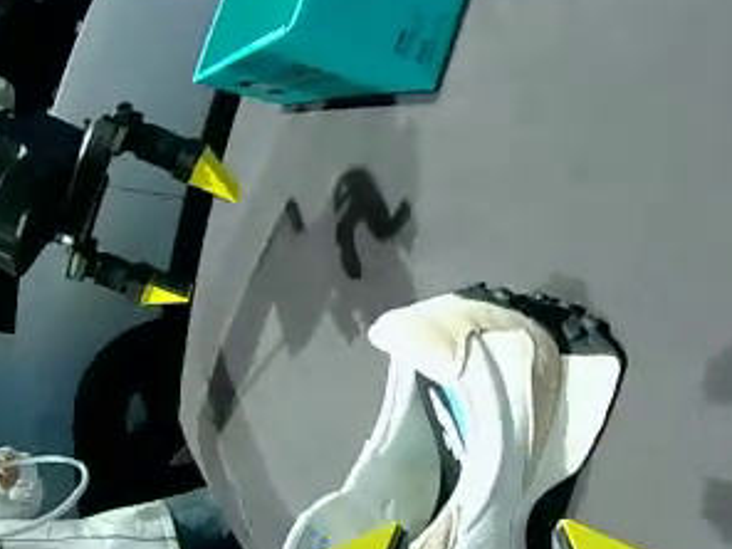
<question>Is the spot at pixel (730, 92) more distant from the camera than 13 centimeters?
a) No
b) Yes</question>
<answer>b)</answer>
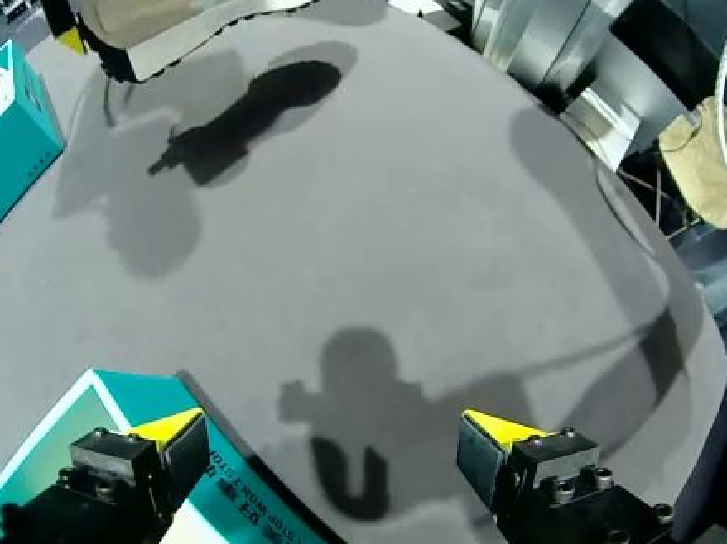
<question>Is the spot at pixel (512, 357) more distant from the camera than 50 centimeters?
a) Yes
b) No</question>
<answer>b)</answer>
